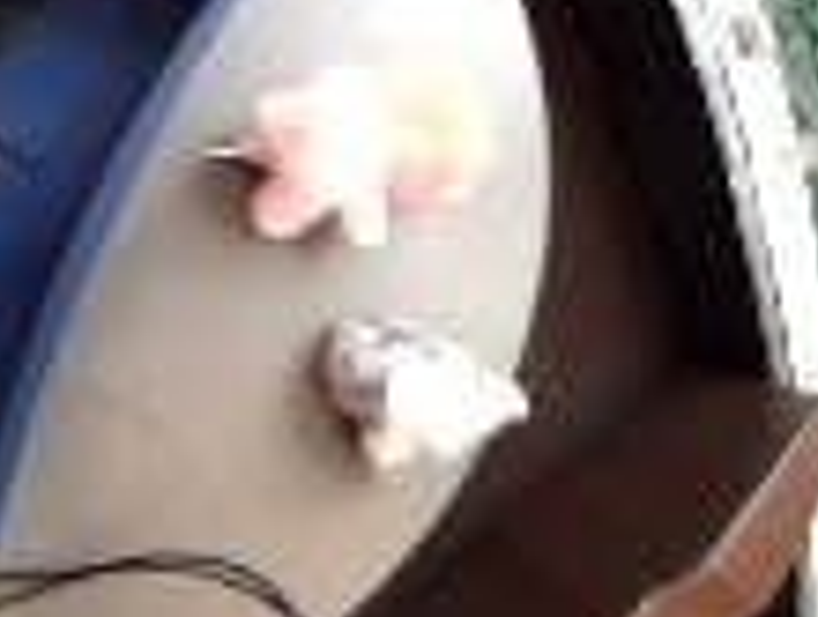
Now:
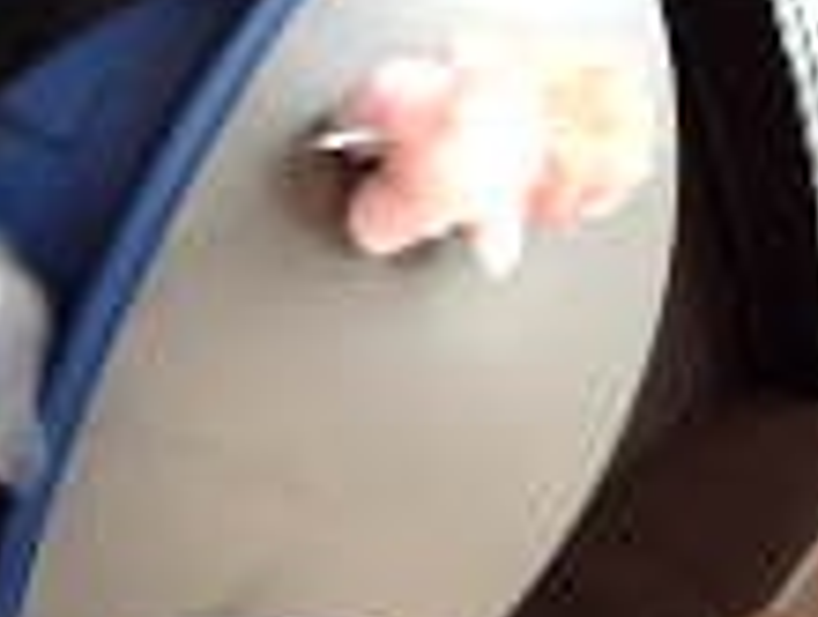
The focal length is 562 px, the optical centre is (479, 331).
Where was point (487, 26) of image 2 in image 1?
[357, 58]
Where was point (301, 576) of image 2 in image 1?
[222, 500]
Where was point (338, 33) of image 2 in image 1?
[234, 75]
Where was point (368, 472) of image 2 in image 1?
[273, 414]
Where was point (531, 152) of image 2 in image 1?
[369, 153]
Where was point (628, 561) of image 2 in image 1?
[570, 535]
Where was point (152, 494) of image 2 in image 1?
[103, 428]
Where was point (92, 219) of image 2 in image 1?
[57, 221]
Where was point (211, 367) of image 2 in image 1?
[146, 329]
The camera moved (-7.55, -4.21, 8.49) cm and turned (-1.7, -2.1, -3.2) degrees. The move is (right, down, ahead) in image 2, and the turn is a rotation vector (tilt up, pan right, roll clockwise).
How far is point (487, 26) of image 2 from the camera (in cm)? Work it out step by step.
Match in image 1: (357, 58)
Lens distortion: too large to triangulate
Depth by eye ≈ 33.4 cm
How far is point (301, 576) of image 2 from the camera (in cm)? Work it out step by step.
Match in image 1: (222, 500)
Lens distortion: too large to triangulate
Depth by eye ≈ 30.8 cm
